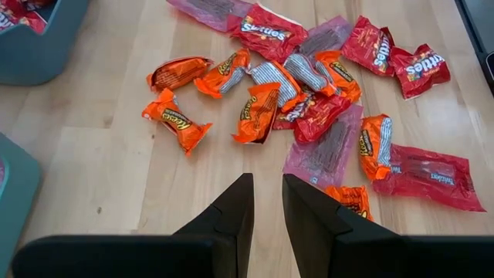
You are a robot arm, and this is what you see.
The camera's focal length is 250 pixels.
[request] Shift the hand to face the red wrapper at <421, 66>: how much over and up or down, in mm? No need to be exact.
[reply] right by 202 mm, up by 38 mm
[request] From the wrist cam's point of view, where is the teal bin at <35, 53> relative to the gripper's aim, horizontally and vertically, in mm? No need to be exact.
[reply] left by 214 mm, up by 54 mm
[request] Looking at the image, how far left or right of the fingertips is the orange packet at <162, 111>, in mm? No need to be exact.
[reply] left by 97 mm
[request] What's the forward offset of the red wrapper at <421, 66> from the fingertips along the tool axis, in mm? No need to be exact.
[reply] ~225 mm
[request] Camera-to-teal bin at <35, 53> range, in mm? No need to be exact.
[reply] ~235 mm
[request] What's the remaining forward stroke to the orange packet at <162, 111>, in mm? No need to be exact.
[reply] ~148 mm
